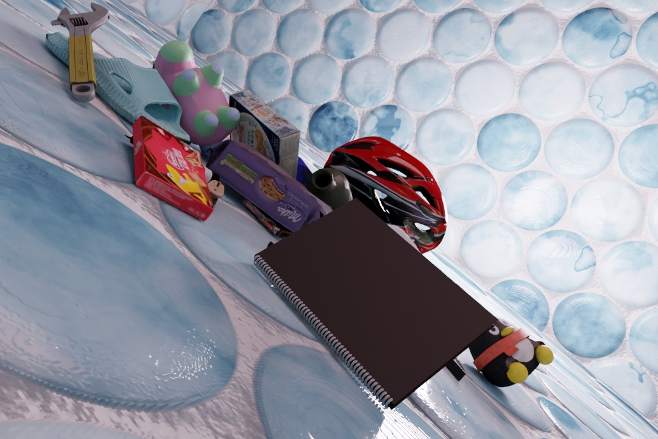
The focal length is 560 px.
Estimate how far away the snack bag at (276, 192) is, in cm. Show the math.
Edge pixels: (215, 144), (311, 222)
Real size parallel to the image plane ≈ 17.6 cm
Apparent size = √((311 - 215)² + (222 - 144)²) = 124 px
Depth = focal length × real size / apparent size = 560 × 17.6 / 124 = 79.5 cm
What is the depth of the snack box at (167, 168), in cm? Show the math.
Edge pixels: (139, 117), (205, 220)
Real size parallel to the image plane ≈ 13.9 cm
Apparent size = √((205 - 139)² + (220 - 117)²) = 122 px
Depth = focal length × real size / apparent size = 560 × 13.9 / 122 = 63.8 cm
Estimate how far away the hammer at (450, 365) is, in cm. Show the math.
Edge pixels: (271, 242), (462, 378)
Real size parallel to the image plane ≈ 30.9 cm
Apparent size = √((462 - 271)² + (378 - 242)²) = 234 px
Depth = focal length × real size / apparent size = 560 × 30.9 / 234 = 73.9 cm
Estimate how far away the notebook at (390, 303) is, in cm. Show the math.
Edge pixels: (310, 223), (444, 367)
Real size parallel to the image plane ≈ 20.1 cm
Apparent size = √((444 - 310)² + (367 - 223)²) = 197 px
Depth = focal length × real size / apparent size = 560 × 20.1 / 197 = 57.1 cm
